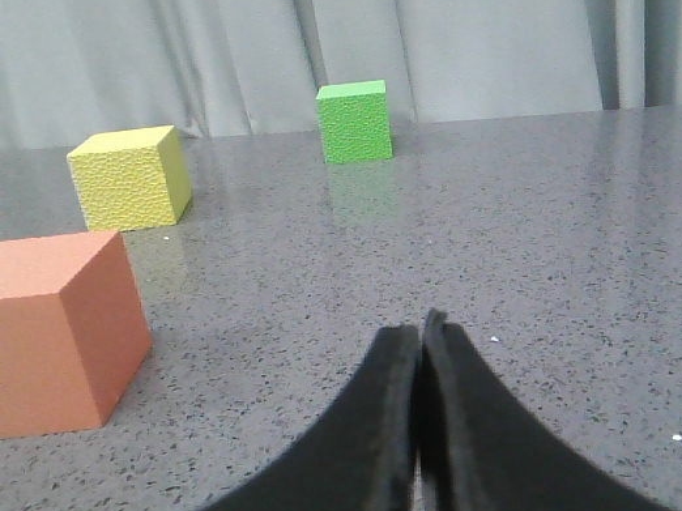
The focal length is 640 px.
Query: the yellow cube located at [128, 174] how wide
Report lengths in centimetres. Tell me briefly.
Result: Best guess: 7.8cm.
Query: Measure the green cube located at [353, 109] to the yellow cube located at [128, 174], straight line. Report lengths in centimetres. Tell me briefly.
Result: About 19.0cm apart.
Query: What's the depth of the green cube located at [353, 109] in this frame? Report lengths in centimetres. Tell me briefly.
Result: Estimated at 55.3cm.
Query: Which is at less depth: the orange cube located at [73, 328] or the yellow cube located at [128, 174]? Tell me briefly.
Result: Closer: the orange cube
